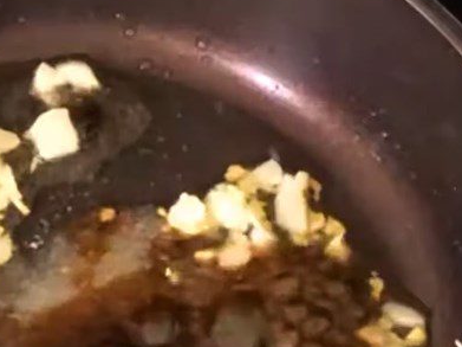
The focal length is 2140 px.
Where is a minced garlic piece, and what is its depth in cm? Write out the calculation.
Position in the image: (63, 81)
Edges: (31, 87), (96, 76)
Size in the image = √((96 - 31)² + (87 - 76)²) = 66 px
Actual size ≈ 1.7 cm
Depth = focal length × actual size / size in the image = 2140 × 1.7 / 66 = 55.1 cm
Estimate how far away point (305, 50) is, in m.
0.544
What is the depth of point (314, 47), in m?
0.542
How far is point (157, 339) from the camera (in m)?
0.501
